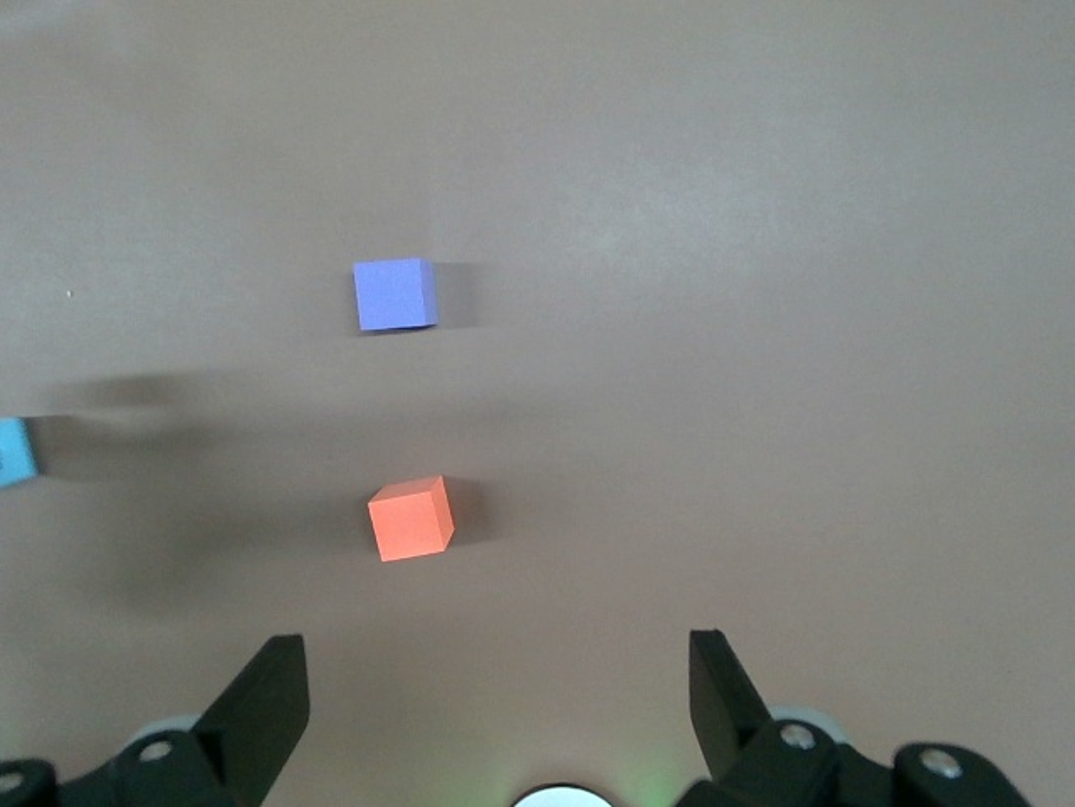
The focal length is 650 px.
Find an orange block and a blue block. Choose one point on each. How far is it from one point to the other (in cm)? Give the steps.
Orange block: pixel (410, 516), depth ~ 61.5 cm
Blue block: pixel (15, 451), depth ~ 66.4 cm
Offset in the image plane ~ 42.2 cm
Depth offset = 66.4 - 61.5 = 4.9 cm
Distance = sqrt(offset in the image plane**2 + depth offset**2) = sqrt(42.2**2 + 4.9**2) = 42.5 cm
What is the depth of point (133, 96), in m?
0.620
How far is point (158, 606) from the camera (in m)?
0.707
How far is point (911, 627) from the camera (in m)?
0.685
